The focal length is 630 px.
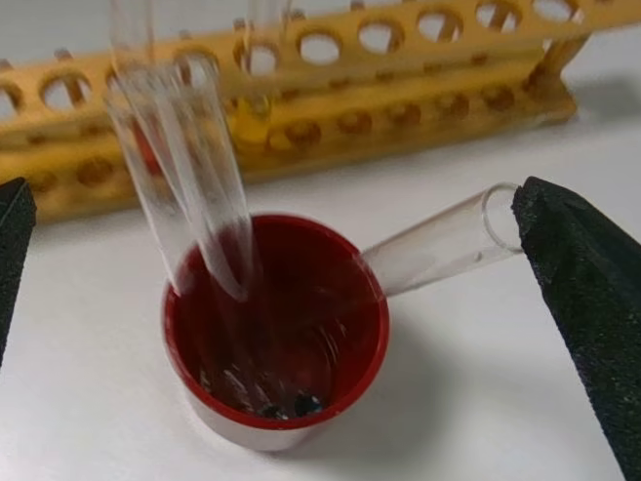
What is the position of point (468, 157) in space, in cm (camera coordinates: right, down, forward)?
(8.4, -4.9, 38.2)

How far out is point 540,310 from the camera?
344 millimetres

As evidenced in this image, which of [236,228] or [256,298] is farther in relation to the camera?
[256,298]

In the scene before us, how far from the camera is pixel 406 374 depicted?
0.321 meters

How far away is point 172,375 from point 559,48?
0.868 feet

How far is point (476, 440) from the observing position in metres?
0.311

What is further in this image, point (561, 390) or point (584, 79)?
point (584, 79)

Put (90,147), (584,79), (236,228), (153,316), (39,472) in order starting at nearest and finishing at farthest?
(236,228), (39,472), (153,316), (90,147), (584,79)

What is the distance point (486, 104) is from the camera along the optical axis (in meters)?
0.385

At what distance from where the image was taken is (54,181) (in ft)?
1.071

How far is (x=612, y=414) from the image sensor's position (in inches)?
4.10

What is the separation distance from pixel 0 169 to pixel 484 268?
26.8cm

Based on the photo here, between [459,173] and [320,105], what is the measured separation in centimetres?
8.8

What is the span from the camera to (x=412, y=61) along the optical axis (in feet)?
0.994

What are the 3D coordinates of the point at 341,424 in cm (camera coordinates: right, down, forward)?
(0.9, 8.7, 30.6)

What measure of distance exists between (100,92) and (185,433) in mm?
162

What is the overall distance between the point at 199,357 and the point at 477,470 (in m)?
0.142

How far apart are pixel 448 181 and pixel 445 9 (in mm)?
100

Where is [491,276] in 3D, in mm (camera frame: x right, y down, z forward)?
(88, 19, 350)

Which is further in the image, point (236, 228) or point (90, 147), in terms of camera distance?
point (90, 147)

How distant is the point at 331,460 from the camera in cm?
29.8

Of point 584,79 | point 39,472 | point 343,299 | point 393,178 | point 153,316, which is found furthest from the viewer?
point 584,79

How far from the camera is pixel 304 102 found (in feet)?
1.191
